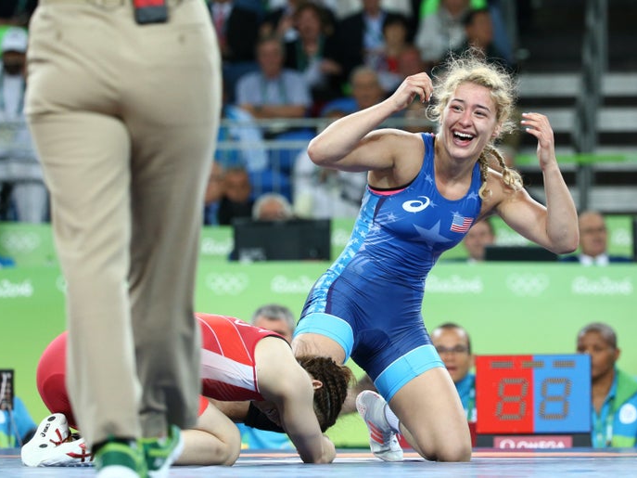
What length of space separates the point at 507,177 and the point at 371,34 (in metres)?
13.2

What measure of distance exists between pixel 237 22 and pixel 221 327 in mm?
14714

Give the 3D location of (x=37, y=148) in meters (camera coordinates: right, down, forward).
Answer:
(-0.59, -0.19, 5.09)

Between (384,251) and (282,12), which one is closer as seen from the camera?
(384,251)

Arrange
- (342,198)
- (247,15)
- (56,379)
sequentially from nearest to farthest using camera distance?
(56,379)
(342,198)
(247,15)

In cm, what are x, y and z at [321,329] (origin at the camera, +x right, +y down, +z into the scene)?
(1, 36, 947)

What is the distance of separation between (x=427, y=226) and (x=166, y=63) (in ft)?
14.8

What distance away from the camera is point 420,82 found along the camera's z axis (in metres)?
8.73

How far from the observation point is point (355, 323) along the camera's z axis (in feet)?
31.9

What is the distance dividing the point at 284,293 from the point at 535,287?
5.04ft

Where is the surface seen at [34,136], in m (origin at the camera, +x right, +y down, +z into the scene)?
(-0.60, -0.22, 5.09)

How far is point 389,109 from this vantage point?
28.9 ft

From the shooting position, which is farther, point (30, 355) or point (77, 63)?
point (30, 355)

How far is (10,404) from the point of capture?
459 inches

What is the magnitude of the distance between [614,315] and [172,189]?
9401mm

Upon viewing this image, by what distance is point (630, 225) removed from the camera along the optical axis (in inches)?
741

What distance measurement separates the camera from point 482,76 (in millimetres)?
9515

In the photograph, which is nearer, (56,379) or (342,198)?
(56,379)

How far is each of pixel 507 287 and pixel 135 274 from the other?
937 cm

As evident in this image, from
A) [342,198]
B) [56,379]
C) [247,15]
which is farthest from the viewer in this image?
[247,15]

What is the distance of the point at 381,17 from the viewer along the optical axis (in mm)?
22968

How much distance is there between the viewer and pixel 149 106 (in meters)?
5.06

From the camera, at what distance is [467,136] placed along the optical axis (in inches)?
370
